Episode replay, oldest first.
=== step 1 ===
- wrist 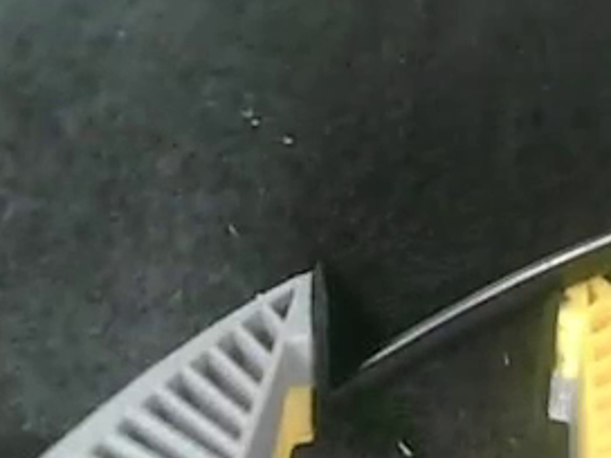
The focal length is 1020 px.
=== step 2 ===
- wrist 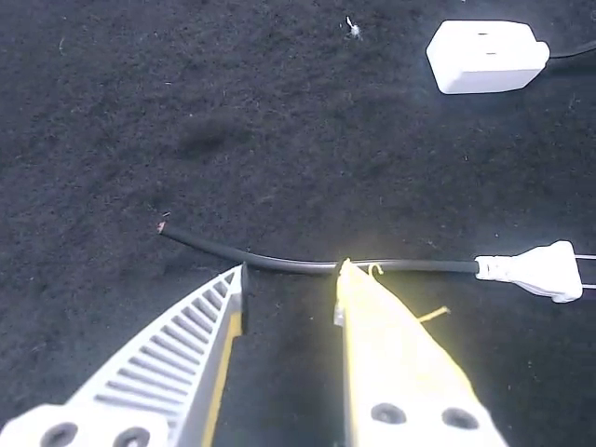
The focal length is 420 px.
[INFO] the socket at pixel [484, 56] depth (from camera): 19.2 centimeters
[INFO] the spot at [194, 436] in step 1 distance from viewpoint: 9.7 centimeters
